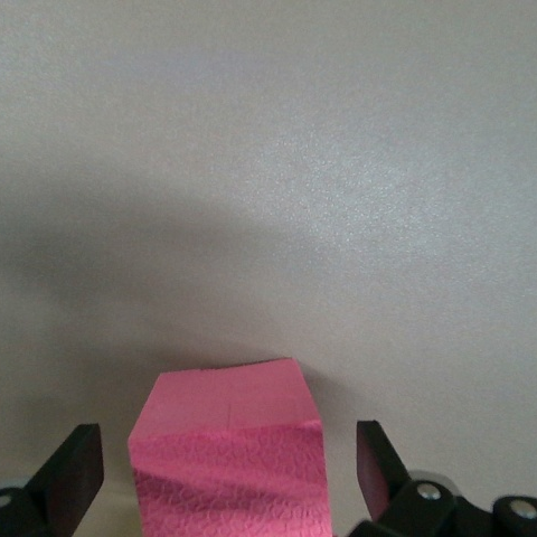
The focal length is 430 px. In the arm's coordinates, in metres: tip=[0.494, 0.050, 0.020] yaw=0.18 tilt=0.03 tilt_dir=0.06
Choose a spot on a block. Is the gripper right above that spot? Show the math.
Block: at (227, 458)
Going straight down, the gripper lands at: (230, 428)
Error right in the picture ≈ 0.000 m
Error up in the picture ≈ 0.006 m (measured in the arm's xy plane; from this camera angle, the point appears below the landing spot)
Picture right, in the arm's axes = (cos(yaw), sin(yaw)) = (cos(0.18), sin(0.18)) = (0.984, 0.179)
Picture up, in the arm's axes = (-sin(yaw), cos(yaw)) = (-0.179, 0.984)
Move = error right · picture right + error up · picture up = 0.000 · (0.984, 0.179) + 0.006 · (-0.179, 0.984) = (-0.001, 0.006) m
Target = tip + move = (0.494, 0.050) + (-0.001, 0.006) = (0.493, 0.056) m
Length of the move = √((-0.001)² + 0.006²) = 0.006 m
Lined up (within 0.02 m)? 0.006 < 0.02, so yes
